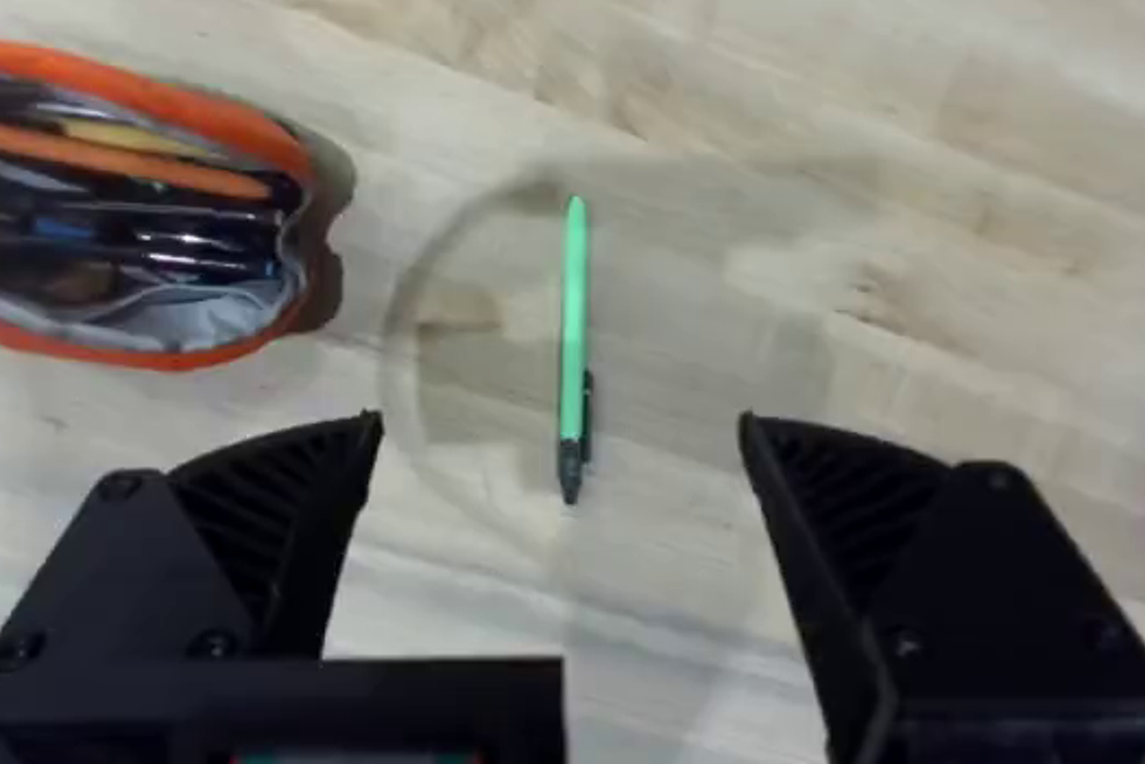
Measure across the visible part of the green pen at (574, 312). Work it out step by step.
Physical span: about 14.4 cm
Opposite edges: (574, 197), (574, 503)
Apparent span = 503 - 197 = 306 px
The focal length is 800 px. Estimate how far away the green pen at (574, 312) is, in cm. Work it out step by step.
Distance from the camera = focal length * physical span / apparent span = 800 * 14.4 / 306 = 37.6 cm
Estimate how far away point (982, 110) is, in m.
0.38
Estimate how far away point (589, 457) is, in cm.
38.6
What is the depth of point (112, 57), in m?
0.34
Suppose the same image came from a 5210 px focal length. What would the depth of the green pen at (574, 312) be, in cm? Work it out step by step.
Distance from the camera = focal length * physical span / apparent span = 5210 * 14.4 / 306 = 245.2 cm
